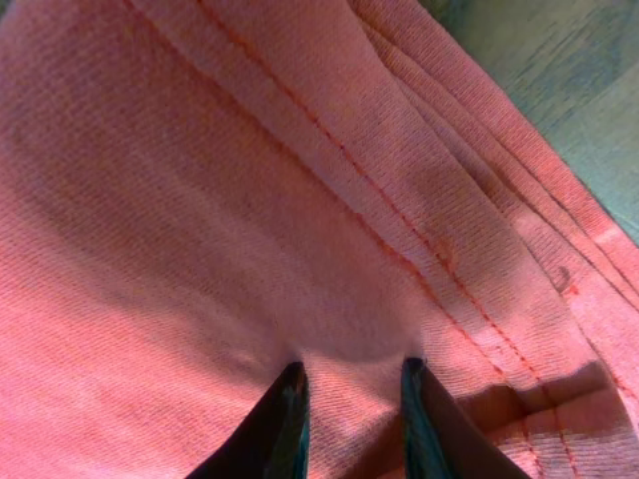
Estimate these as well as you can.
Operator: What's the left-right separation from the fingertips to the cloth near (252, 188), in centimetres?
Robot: My estimate is 1.7 cm to the left.
